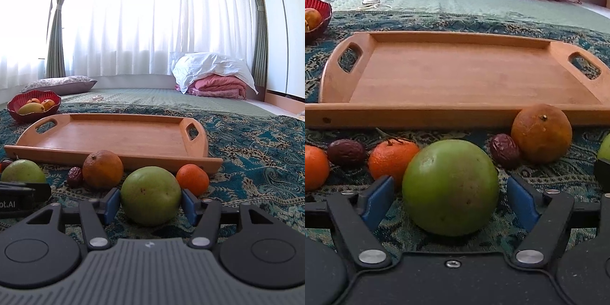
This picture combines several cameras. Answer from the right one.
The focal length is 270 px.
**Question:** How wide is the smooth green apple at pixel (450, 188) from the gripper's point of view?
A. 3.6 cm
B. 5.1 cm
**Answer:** B

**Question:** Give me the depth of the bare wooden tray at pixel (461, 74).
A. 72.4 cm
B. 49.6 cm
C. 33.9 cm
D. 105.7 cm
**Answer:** C

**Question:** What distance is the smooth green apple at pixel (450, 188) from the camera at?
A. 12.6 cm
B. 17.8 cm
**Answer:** A

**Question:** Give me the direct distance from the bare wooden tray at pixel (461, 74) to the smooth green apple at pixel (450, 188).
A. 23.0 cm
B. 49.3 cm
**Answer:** A

